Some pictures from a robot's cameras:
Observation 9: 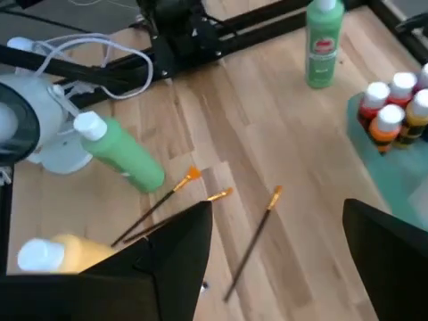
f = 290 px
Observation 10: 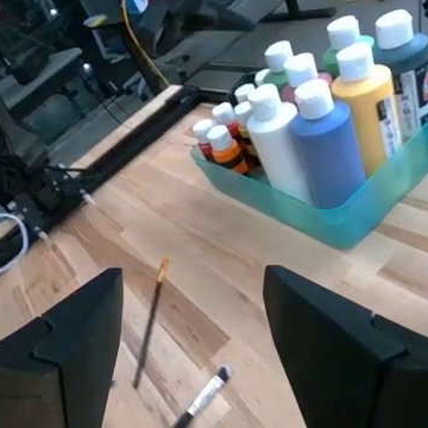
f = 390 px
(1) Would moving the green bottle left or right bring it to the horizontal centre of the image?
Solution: left
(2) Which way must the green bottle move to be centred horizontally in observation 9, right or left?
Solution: right
